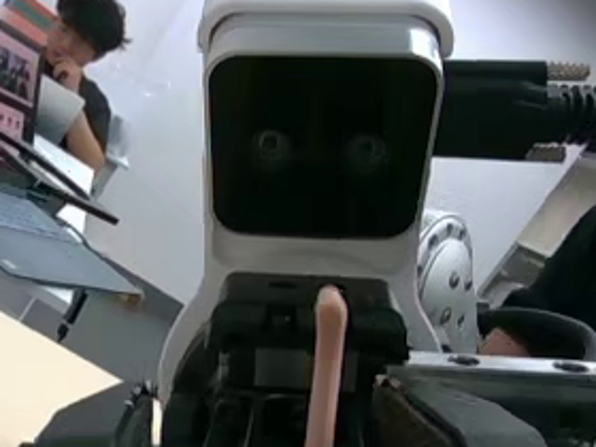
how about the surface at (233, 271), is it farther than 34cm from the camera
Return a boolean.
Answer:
false
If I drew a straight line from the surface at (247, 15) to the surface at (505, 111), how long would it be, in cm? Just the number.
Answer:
5.6
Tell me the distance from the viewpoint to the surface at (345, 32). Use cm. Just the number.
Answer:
15.3
